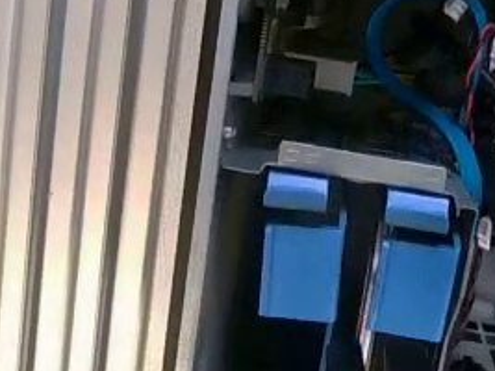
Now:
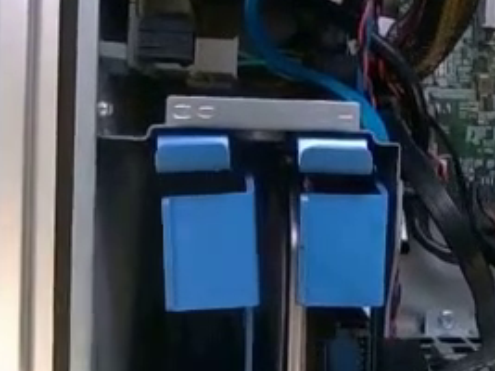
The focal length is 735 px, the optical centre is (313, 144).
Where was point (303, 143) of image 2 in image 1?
[392, 196]
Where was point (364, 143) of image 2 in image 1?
[446, 203]
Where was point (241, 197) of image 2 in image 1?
[333, 232]
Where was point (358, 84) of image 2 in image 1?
[461, 119]
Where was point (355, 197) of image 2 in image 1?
[430, 248]
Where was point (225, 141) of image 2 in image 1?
[325, 186]
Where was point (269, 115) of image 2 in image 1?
[366, 169]
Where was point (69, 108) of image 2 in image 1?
[198, 150]
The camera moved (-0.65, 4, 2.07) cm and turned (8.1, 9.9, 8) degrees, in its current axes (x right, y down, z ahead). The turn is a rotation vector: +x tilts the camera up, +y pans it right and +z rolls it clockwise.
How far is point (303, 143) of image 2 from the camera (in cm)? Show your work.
In image 1: (392, 196)
Lens distortion: small
With the camera's turn undone = (392, 196) rotated by (-8.1, -9.9, -8) degrees = (279, 299)
Parallax in y = 299 - 143 = 156 px
Pixels from centre = 299 - 144 = 155 px
Depth = (focal length * move down - pixels from centre * move ahead) / parallax = (735 * 4 - 155 * 2.07) / 156 = (2940 - 320.85) / 156 = 2619.15 / 156 = 16.8 cm
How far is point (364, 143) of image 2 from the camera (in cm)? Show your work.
In image 1: (446, 203)
Lens distortion: small
With the camera's turn undone = (446, 203) rotated by (-8.1, -9.9, -8) degrees = (333, 297)
Parallax in y = 297 - 143 = 154 px
Pixels from centre = 297 - 144 = 153 px
Depth = (focal length * move down - pixels from centre * move ahead) / parallax = (735 * 4 - 153 * 2.07) / 154 = (2940 - 316.71) / 154 = 2623.29 / 154 = 17.0 cm
